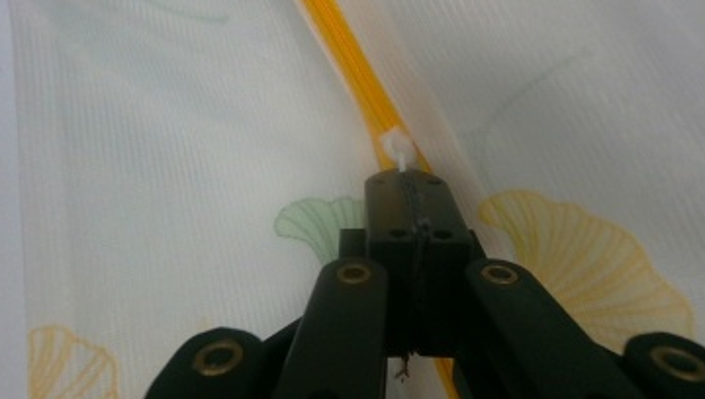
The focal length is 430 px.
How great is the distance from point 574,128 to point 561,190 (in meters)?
0.02

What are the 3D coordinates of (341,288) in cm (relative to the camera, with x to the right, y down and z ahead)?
(-0.2, 1.4, 6.9)

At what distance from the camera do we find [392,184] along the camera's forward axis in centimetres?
9.6

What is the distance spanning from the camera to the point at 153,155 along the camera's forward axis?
118mm

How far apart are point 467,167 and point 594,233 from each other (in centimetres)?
3.4

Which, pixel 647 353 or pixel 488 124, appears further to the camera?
pixel 488 124

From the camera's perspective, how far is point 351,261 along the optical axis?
75 mm

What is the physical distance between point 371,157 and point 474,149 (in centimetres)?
2.8

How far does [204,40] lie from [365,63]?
5.0cm

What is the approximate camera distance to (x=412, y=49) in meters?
0.11

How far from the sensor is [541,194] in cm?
10.6

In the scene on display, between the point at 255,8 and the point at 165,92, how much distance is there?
1.44 inches

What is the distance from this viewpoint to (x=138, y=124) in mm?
132

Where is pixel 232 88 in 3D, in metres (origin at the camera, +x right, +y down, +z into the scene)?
(-0.034, -0.032, 0.121)

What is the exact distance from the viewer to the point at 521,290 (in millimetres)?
67

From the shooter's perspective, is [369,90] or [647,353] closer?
[647,353]

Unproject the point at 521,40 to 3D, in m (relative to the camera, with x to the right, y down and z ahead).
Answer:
(0.043, -0.041, 0.107)

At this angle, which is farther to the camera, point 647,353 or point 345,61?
point 345,61

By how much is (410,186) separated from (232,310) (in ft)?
0.17

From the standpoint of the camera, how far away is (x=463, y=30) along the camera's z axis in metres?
0.11

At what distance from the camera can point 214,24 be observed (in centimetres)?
12.7
